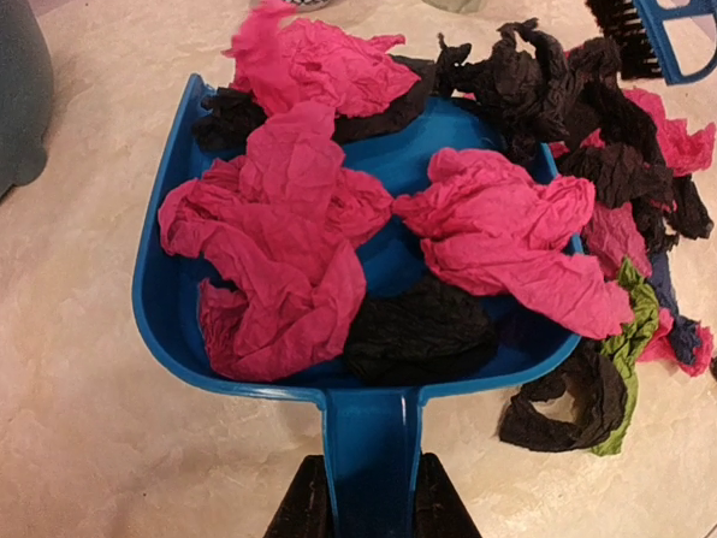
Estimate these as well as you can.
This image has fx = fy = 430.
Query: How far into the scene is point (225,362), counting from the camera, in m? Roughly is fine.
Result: Around 0.10 m.
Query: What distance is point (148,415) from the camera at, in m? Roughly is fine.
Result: Around 0.20 m.
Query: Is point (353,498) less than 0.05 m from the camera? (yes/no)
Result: No.
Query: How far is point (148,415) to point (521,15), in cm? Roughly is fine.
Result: Around 45 cm.
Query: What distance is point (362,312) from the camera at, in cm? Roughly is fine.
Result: Around 10 cm.
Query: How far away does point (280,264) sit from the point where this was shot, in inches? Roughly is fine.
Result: Around 4 in.
